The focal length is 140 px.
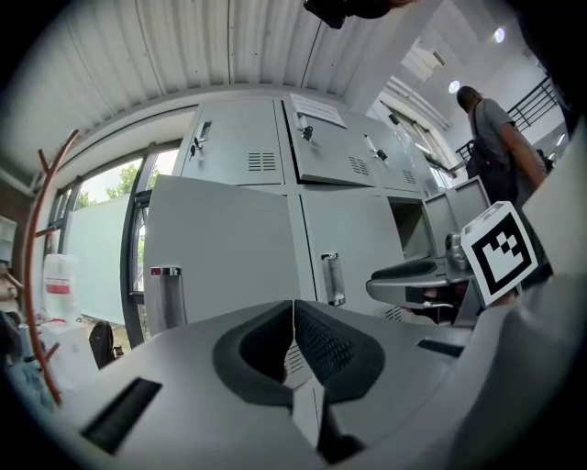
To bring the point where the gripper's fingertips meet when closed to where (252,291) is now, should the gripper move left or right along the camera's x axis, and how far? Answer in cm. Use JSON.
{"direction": "left", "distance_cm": 7.5}

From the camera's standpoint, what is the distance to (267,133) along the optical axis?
0.36 m

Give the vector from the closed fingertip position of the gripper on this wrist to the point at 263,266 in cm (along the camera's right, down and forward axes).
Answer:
(-6.0, 0.6, 12.8)

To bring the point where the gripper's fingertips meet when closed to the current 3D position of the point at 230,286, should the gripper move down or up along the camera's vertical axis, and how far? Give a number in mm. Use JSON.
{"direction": "down", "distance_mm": 30}

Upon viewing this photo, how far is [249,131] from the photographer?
350mm

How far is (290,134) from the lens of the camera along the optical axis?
1.234 feet

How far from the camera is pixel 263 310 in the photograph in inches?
3.46

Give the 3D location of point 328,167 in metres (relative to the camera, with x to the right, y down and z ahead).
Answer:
(0.093, -0.171, 0.336)

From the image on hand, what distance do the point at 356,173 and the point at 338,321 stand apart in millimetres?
407

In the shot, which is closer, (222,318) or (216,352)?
(216,352)

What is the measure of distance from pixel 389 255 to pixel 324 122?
478 mm

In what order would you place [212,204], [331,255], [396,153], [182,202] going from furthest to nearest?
[396,153] > [331,255] > [212,204] > [182,202]

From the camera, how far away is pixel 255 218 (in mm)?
253

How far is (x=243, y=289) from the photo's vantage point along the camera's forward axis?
206 millimetres

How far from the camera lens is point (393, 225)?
363 mm

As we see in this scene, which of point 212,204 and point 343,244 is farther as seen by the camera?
point 343,244

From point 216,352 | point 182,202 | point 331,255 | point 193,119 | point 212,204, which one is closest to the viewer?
point 216,352

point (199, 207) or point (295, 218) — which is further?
point (295, 218)

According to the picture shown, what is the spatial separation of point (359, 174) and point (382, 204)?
0.370ft

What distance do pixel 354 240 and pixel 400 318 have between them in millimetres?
264

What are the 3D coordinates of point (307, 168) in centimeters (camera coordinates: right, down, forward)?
(3.5, -15.3, 31.0)

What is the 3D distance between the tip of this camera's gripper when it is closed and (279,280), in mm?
146

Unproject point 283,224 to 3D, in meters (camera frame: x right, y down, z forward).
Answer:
(-0.019, -0.018, 0.289)

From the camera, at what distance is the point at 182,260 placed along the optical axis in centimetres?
16.5

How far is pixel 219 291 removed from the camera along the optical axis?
184 mm

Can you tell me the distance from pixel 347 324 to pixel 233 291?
0.598 ft

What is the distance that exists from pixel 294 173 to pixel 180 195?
25.7 cm
